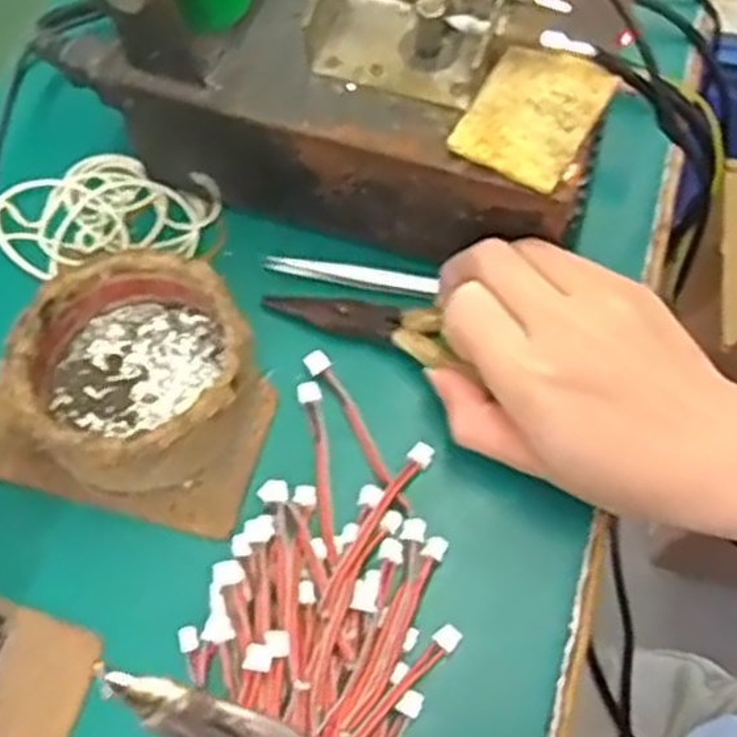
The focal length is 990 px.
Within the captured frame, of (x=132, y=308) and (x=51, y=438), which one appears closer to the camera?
(x=51, y=438)

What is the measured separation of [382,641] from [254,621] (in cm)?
4.5

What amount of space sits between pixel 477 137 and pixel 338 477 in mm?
134

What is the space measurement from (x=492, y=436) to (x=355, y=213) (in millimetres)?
108

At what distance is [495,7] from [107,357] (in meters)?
0.20

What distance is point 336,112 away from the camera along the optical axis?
36.2 cm

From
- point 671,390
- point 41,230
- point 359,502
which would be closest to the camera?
point 671,390

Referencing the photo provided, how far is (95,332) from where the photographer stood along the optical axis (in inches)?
15.65

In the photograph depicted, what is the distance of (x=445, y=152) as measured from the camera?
353 millimetres

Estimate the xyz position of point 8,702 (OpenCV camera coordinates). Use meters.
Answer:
(-0.123, 0.114, 0.342)

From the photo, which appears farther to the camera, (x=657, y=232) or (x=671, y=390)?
(x=657, y=232)

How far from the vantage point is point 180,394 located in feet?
1.25

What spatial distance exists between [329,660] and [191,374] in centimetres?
12.1

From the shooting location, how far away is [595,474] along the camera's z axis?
13.23 inches

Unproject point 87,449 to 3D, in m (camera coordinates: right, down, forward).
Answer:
(-0.096, 0.028, 0.341)

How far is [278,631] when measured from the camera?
334 mm

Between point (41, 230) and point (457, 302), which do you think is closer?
point (457, 302)

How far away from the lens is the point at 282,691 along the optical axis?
325 millimetres

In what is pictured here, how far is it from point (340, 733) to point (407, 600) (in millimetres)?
50

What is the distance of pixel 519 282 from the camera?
1.133 feet

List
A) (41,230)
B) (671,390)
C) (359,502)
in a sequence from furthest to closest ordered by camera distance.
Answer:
(41,230)
(359,502)
(671,390)

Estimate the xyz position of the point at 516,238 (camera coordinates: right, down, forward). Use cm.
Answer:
(5.5, -4.8, 36.8)

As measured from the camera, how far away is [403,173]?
36.1 cm
